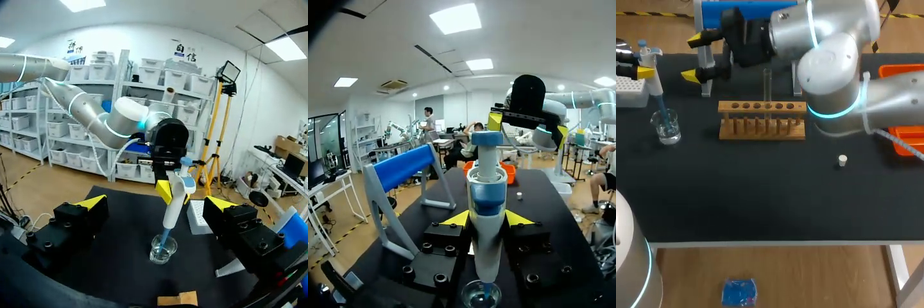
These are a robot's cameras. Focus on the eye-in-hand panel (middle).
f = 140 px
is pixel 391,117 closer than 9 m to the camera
Yes

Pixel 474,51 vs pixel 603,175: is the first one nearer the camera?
No

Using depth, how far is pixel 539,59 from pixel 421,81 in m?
3.47 m

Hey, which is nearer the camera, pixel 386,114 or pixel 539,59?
Pixel 539,59

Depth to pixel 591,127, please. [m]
3.49 m

